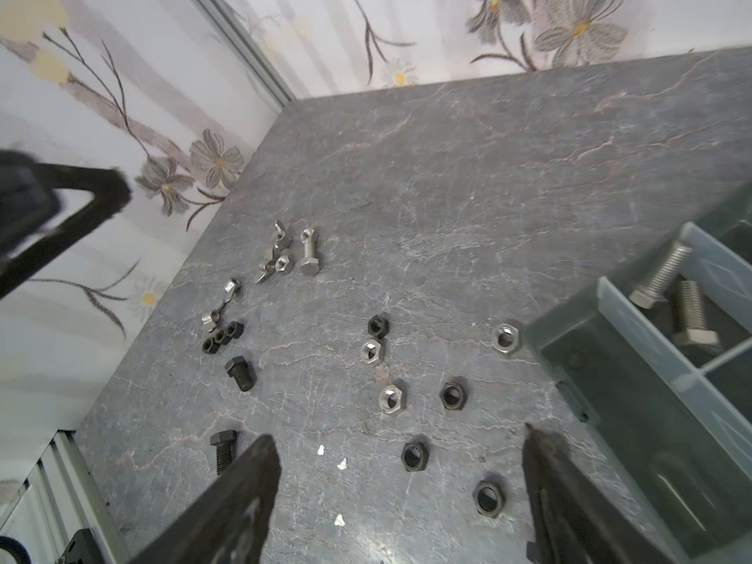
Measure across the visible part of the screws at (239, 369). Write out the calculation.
Real span ≈ 4.2 cm
Edges: (231, 359), (252, 386)
Apparent span = √((252 - 231)² + (386 - 359)²) = 34 px
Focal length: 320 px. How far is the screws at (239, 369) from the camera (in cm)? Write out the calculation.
Distance = focal length × real span / apparent span = 320 × 4.2 / 34 = 39.5 cm
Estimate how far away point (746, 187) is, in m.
0.219
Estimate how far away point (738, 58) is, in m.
0.312
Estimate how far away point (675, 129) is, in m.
0.308
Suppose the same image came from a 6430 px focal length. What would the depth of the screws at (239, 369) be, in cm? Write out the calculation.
Distance = focal length × real span / apparent span = 6430 × 4.2 / 34 = 794.3 cm
